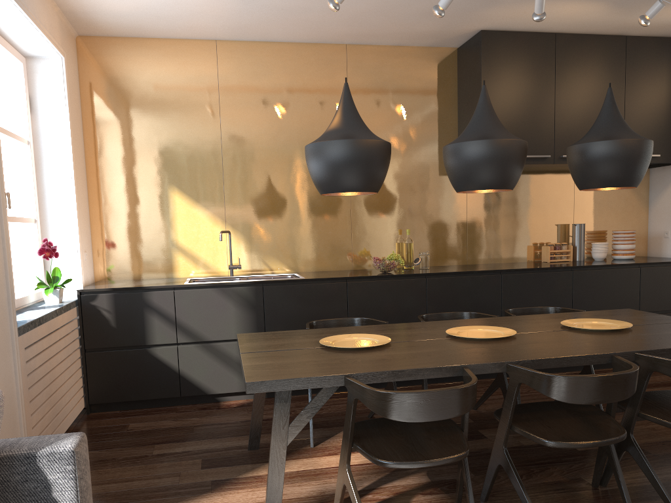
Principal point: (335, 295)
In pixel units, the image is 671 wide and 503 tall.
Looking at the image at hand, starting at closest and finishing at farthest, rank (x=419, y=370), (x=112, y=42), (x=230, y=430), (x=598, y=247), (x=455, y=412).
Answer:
1. (x=455, y=412)
2. (x=419, y=370)
3. (x=230, y=430)
4. (x=112, y=42)
5. (x=598, y=247)

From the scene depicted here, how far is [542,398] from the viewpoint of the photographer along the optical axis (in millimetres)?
4131

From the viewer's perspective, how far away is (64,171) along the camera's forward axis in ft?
13.5

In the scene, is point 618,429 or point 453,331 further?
point 453,331

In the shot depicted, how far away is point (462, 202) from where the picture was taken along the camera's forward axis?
521 centimetres

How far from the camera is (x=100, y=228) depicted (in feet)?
15.2

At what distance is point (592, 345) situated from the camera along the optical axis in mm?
2660

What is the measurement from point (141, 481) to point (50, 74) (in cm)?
288

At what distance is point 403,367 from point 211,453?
1487 millimetres

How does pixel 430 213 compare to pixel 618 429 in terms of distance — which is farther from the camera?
pixel 430 213

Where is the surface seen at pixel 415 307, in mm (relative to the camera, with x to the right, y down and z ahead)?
(621, 96, 4483)

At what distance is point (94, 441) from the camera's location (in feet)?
11.7

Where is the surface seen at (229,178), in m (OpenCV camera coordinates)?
(-0.88, -0.96, 4.79)

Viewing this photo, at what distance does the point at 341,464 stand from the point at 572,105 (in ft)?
12.7

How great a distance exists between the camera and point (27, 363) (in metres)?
2.97

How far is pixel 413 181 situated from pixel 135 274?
2.49m

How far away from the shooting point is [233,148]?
188 inches

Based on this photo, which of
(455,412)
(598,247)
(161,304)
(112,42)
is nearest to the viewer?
(455,412)

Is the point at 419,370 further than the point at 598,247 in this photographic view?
No

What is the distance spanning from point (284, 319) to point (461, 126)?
2346 mm

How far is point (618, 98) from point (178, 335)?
409cm

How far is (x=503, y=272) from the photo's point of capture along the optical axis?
462 centimetres

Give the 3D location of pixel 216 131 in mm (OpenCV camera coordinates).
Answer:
(-971, -1333, 4733)
